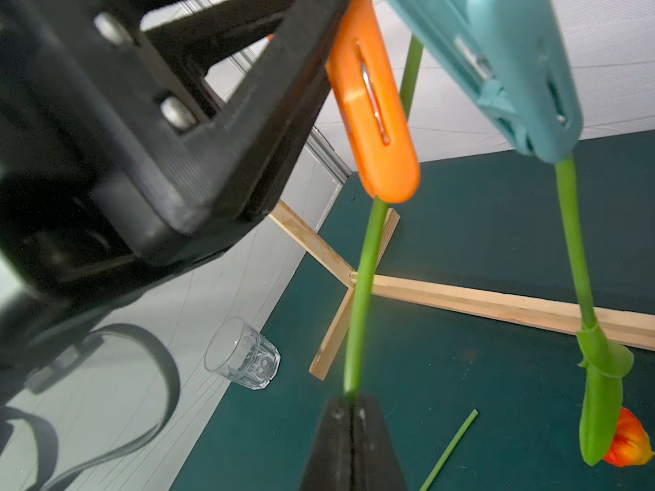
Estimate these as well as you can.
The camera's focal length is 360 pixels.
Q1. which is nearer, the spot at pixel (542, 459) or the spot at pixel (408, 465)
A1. spot at pixel (542, 459)

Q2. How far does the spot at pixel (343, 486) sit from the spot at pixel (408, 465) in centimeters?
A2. 35.3

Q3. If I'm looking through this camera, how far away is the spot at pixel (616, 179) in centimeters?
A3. 40.1

